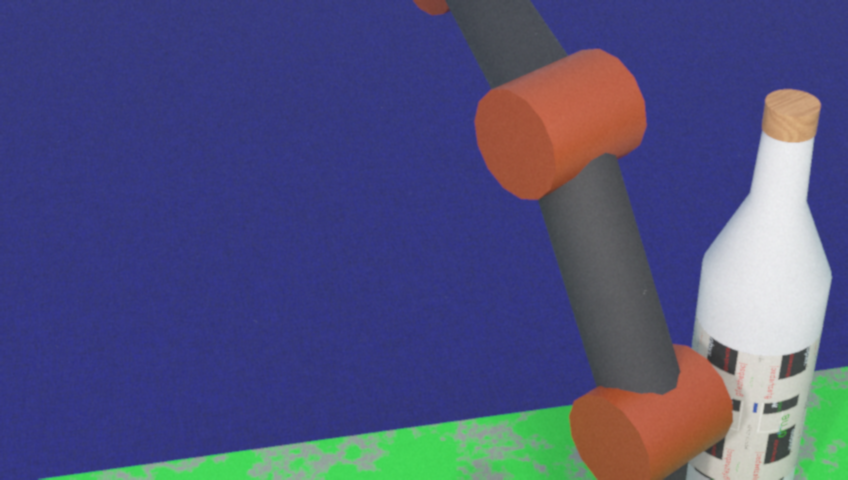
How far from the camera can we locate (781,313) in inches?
33.78

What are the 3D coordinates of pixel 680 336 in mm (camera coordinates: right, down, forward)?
(385, 145, 2213)

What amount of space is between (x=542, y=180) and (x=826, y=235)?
1729 millimetres

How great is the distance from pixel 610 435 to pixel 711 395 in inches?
2.51

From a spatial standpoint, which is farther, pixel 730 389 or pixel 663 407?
pixel 730 389

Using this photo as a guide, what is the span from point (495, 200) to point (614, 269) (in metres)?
1.70

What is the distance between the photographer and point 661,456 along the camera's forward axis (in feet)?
2.72

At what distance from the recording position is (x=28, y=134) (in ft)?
8.87

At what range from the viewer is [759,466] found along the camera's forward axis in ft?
3.05

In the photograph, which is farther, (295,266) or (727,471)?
(295,266)

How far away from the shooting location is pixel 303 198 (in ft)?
8.28

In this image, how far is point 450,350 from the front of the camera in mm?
2190

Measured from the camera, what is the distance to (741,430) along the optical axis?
91.3 cm

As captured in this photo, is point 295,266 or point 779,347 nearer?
point 779,347

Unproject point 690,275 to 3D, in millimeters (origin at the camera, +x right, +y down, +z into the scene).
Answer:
(423, 56, 2337)

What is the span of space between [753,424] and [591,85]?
0.820ft

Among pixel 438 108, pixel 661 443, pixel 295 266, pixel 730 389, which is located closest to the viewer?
pixel 661 443

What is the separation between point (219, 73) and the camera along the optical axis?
9.464ft

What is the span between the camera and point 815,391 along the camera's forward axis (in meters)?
1.07

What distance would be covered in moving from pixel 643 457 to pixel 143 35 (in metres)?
2.36

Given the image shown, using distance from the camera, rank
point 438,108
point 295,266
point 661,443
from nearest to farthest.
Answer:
point 661,443 < point 295,266 < point 438,108

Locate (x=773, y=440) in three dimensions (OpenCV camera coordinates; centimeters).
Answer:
(21.8, 12.5, 91.8)

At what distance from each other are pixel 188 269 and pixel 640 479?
5.267 feet
